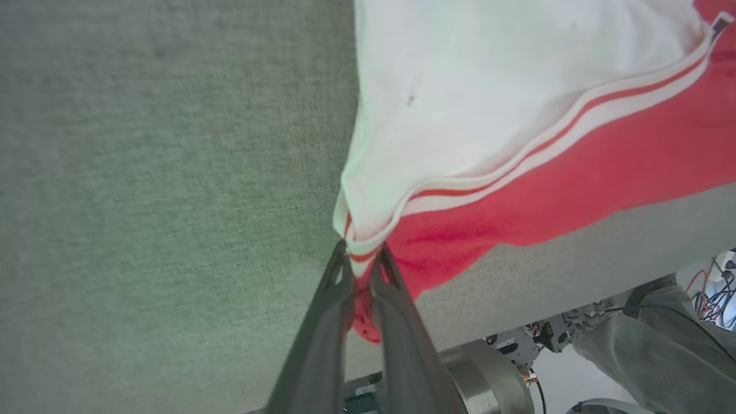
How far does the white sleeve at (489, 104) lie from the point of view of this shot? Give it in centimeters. 10 cm
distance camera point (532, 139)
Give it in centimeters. 11 cm
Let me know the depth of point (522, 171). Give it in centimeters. 11 cm
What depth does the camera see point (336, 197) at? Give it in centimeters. 10 cm
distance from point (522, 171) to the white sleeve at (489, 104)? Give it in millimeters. 33 mm
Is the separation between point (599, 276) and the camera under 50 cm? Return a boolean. true
